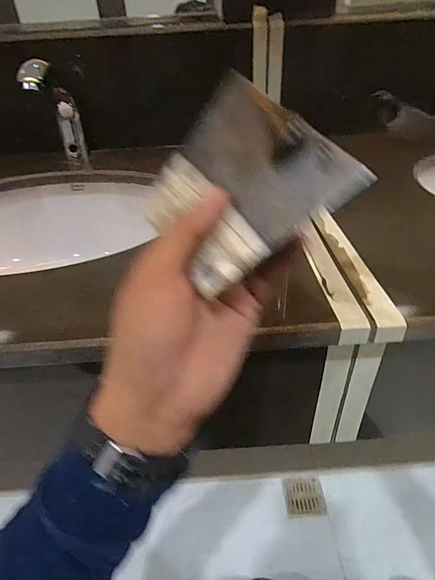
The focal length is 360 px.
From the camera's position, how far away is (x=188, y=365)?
0.641ft

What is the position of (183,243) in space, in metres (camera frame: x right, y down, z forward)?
(-0.017, -0.024, 0.187)

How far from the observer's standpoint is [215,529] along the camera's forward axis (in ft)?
2.874

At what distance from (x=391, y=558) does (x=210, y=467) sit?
466mm

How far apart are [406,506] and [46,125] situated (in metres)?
1.281

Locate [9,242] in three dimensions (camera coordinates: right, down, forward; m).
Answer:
(-0.414, -0.096, 0.722)

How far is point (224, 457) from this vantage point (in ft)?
3.249

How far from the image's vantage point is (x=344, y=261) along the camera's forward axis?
380mm

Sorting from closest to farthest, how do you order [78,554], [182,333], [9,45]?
[182,333] < [78,554] < [9,45]

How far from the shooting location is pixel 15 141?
76.5cm

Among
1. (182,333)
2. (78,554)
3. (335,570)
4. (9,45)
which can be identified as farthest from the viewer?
(335,570)

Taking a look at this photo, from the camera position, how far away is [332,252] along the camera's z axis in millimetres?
395

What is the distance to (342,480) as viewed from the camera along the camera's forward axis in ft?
3.259

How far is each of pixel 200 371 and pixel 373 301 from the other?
19.6 cm

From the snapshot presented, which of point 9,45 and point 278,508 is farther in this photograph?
point 278,508

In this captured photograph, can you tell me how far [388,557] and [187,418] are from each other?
94.0cm

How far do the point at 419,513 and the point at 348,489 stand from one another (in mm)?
168

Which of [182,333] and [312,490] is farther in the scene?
[312,490]

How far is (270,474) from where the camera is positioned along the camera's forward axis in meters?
1.008

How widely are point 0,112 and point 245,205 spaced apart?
0.754 m

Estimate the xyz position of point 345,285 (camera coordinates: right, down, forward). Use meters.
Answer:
(0.121, -0.004, 0.344)

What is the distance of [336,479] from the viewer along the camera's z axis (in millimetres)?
997

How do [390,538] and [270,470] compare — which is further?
[270,470]
